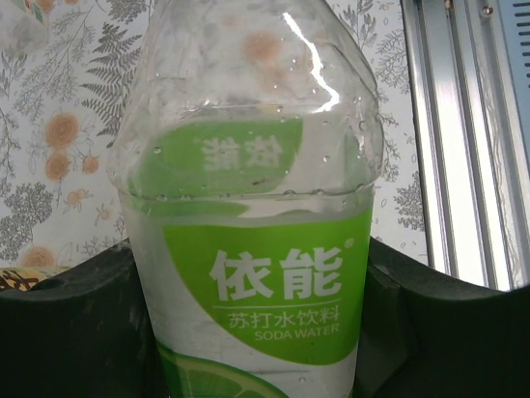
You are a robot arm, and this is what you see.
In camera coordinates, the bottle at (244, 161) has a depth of 66 mm.
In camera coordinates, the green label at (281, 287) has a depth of 73 mm.
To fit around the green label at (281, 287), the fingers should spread 35 mm.
